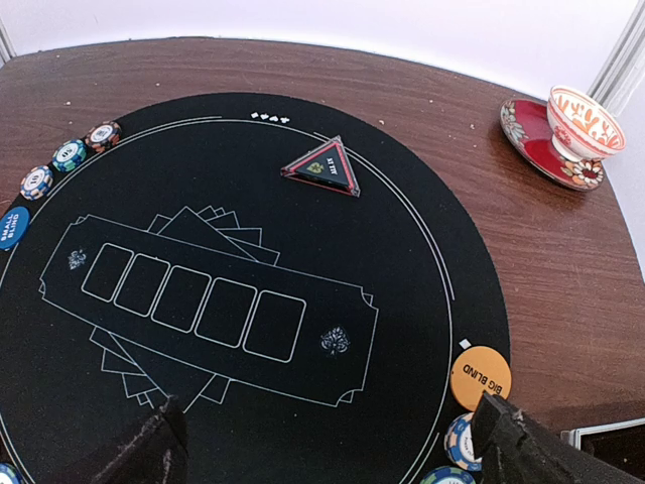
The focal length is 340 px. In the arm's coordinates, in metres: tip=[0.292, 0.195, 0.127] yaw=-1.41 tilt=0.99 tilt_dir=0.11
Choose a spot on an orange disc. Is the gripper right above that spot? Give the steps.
Orange disc: pixel (480, 370)
Spot straight below the gripper: (319, 430)
Offset right in the picture ≈ 0.112 m
Offset up in the picture ≈ 0.033 m
Picture right, in the arm's axes = (cos(yaw), sin(yaw)) = (cos(-1.41), sin(-1.41)) = (0.160, -0.987)
Picture up, in the arm's axes = (-sin(yaw), cos(yaw)) = (0.987, 0.160)
Move = offset right * picture right + offset up * picture up = 0.112 * (0.160, -0.987) + 0.033 * (0.987, 0.160) = (0.050, -0.105) m
New position = tip + move = (0.292, 0.195) + (0.050, -0.105) = (0.342, 0.090) m
Distance to move = sqrt(0.050^2 + (-0.105)^2) = 0.116 m
Lined up (within 0.02 m)? 0.116 >= 0.02, so no
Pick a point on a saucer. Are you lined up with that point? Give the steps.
Saucer: pixel (522, 116)
Spot straight below the gripper: (319, 430)
Offset right in the picture ≈ 0.260 m
Offset up in the picture ≈ 0.331 m
Picture right, in the arm's axes = (cos(yaw), sin(yaw)) = (cos(-1.41), sin(-1.41)) = (0.160, -0.987)
Picture up, in the arm's axes = (-sin(yaw), cos(yaw)) = (0.987, 0.160)
Move = offset right * picture right + offset up * picture up = 0.260 * (0.160, -0.987) + 0.331 * (0.987, 0.160) = (0.368, -0.204) m
New position = tip + move = (0.292, 0.195) + (0.368, -0.204) = (0.660, -0.009) m
Distance to move = sqrt(0.368^2 + (-0.204)^2) = 0.421 m
Lined up (within 0.02 m)? 0.421 >= 0.02, so no
